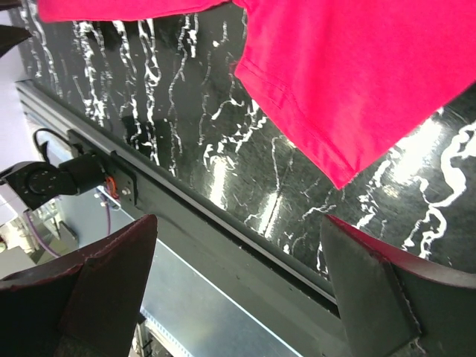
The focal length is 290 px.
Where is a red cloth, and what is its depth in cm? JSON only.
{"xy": [346, 74], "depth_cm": 22.2}
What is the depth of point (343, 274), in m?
0.115
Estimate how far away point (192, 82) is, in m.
0.325
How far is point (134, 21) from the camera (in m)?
0.337
